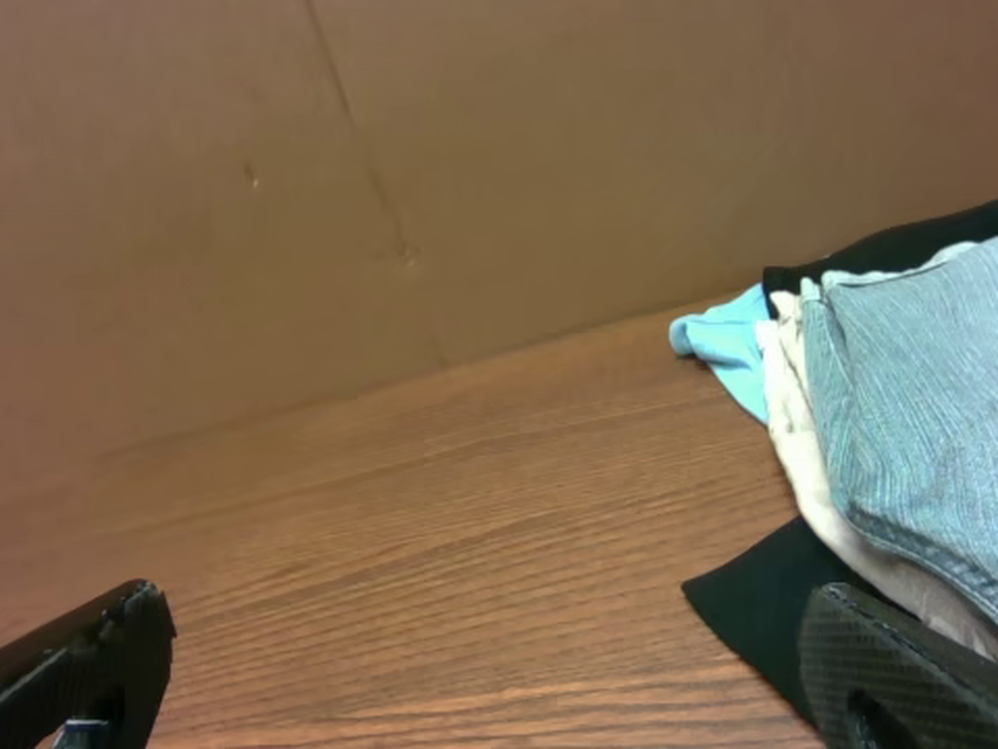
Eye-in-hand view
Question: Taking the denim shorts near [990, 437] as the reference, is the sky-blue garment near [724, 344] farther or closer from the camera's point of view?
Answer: farther

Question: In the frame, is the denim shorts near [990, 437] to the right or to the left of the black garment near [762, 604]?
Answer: right

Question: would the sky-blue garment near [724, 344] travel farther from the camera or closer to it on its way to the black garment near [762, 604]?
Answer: closer

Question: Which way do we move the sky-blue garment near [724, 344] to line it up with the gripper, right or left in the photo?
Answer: left

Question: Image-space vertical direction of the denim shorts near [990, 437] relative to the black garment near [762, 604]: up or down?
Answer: up

